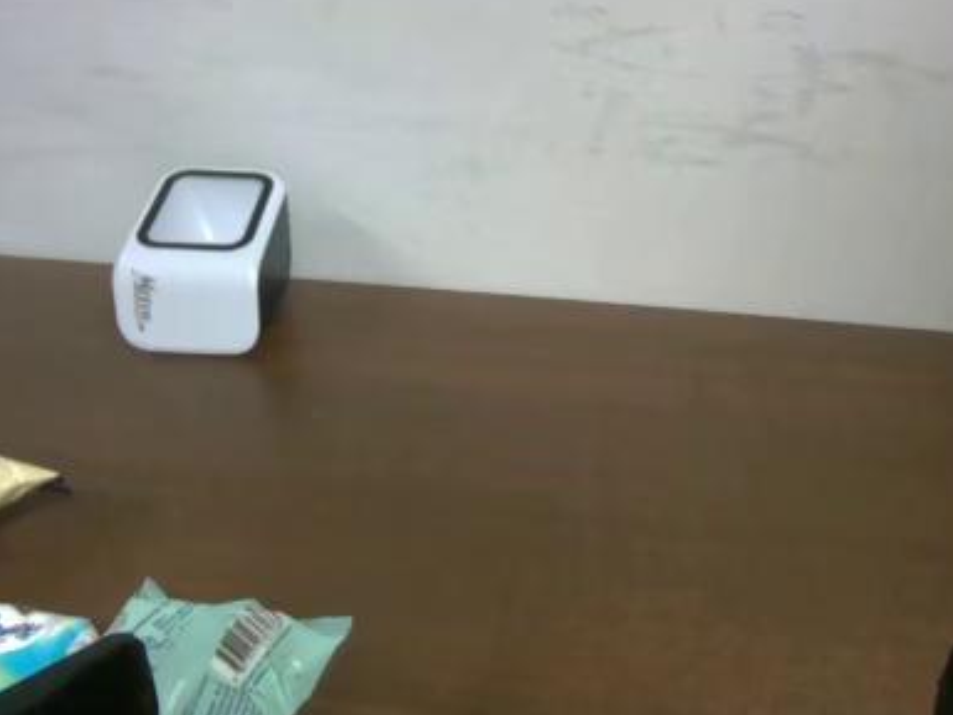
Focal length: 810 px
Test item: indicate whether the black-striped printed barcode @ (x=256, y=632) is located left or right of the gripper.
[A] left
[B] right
[A] left
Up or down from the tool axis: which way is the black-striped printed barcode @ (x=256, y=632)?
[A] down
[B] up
[A] down
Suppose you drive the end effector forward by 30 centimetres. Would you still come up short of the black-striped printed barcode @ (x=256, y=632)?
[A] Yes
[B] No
[B] No
